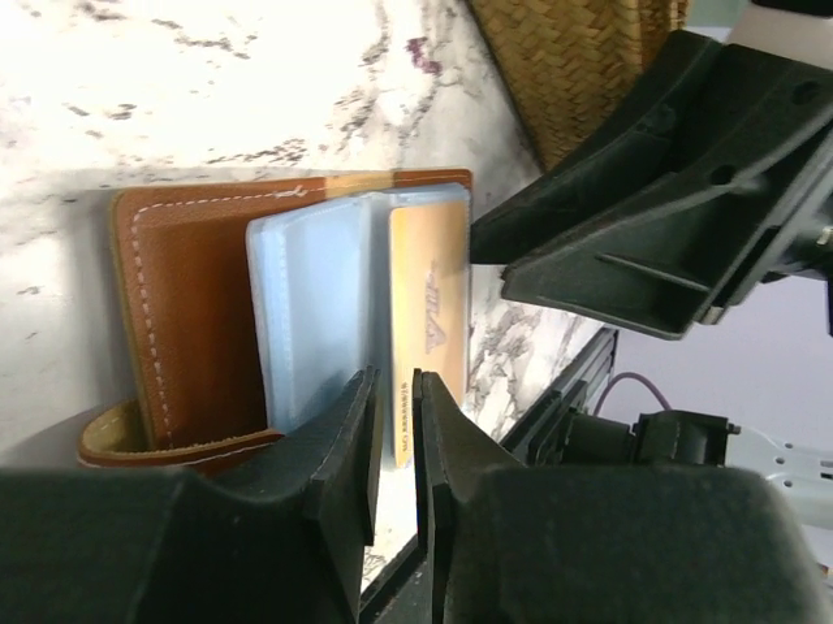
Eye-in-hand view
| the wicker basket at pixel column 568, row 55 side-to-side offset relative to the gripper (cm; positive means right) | 6.6 |
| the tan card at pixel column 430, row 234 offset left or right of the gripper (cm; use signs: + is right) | 1.0 |
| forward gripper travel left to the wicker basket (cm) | 13.1 |
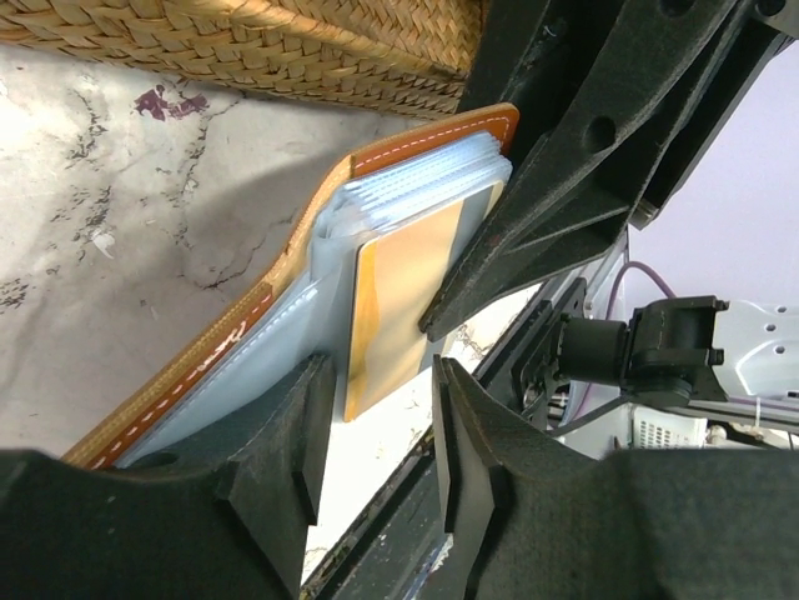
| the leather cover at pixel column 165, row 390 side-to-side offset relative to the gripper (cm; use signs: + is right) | -3.5 |
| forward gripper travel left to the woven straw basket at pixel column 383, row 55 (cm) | 7.4 |
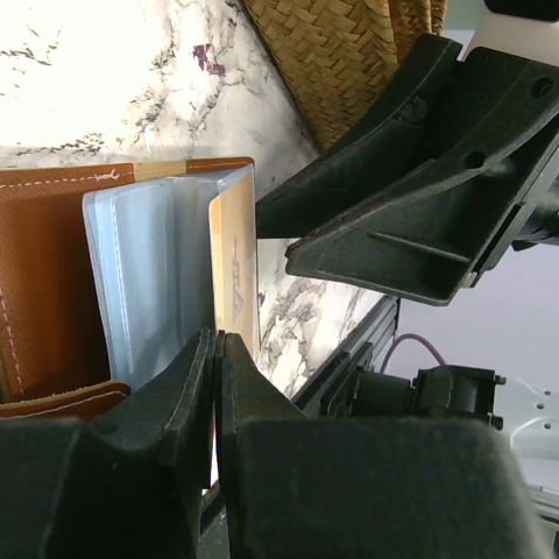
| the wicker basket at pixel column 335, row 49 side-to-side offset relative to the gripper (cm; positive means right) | 5.2 |
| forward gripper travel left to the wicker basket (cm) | 13.5 |
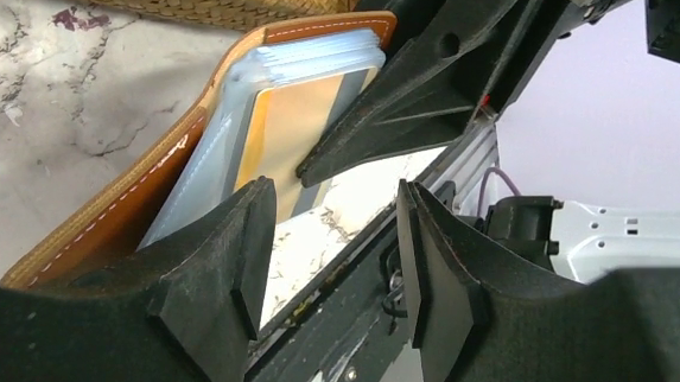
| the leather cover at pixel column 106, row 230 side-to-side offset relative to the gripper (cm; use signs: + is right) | -5.5 |
